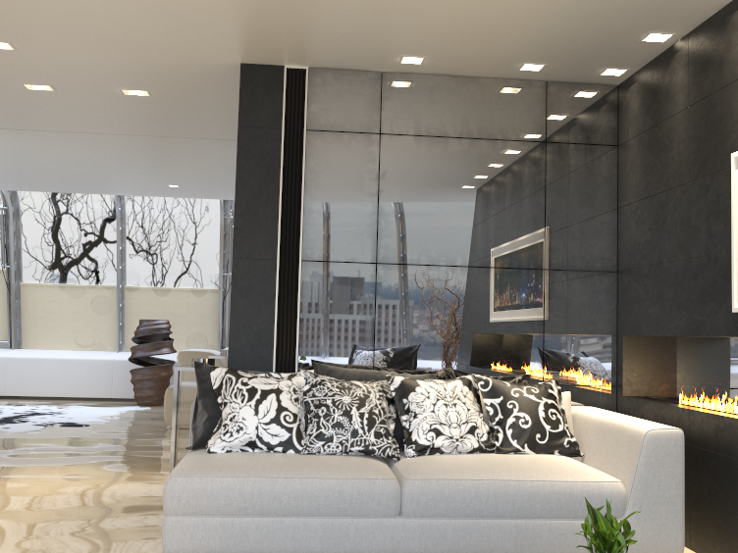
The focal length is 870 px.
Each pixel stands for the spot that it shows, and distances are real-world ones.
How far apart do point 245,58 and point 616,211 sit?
2.71 meters

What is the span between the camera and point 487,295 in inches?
230

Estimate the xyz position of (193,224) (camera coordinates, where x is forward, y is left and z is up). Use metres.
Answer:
(13.21, 2.66, 0.80)

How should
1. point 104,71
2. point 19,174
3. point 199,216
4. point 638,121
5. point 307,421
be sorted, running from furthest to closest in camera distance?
point 199,216 → point 19,174 → point 104,71 → point 638,121 → point 307,421

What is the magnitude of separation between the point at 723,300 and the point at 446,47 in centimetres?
223

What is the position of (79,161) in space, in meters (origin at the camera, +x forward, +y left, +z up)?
(9.47, 3.15, 1.26)

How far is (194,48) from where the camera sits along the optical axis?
551 centimetres

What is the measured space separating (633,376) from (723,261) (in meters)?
1.51

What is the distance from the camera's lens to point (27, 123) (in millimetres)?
7721

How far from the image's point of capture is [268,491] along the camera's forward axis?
426cm

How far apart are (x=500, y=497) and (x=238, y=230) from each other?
247cm

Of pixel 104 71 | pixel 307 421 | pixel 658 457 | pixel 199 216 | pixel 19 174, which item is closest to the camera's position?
pixel 658 457

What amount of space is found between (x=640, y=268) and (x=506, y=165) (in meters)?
1.12

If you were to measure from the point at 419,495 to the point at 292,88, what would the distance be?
288cm

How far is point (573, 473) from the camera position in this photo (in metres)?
4.51

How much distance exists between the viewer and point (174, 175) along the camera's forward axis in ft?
33.6

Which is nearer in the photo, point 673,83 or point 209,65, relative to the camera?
point 673,83

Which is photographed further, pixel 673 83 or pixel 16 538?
pixel 673 83

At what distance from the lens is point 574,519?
441cm

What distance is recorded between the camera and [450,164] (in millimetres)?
5878

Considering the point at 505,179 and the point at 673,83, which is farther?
the point at 505,179

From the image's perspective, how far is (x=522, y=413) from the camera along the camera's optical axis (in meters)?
5.12

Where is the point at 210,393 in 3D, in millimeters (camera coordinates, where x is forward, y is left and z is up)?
(5113, 928, -686)
